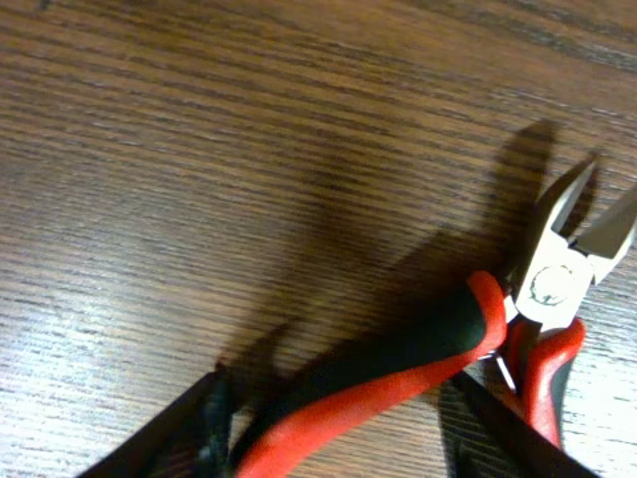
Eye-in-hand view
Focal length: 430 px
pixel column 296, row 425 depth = 87 mm.
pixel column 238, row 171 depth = 82 mm.
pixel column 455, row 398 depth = 83 mm.
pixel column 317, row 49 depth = 74 mm.
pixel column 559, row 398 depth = 87 mm.
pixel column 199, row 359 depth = 96 mm.
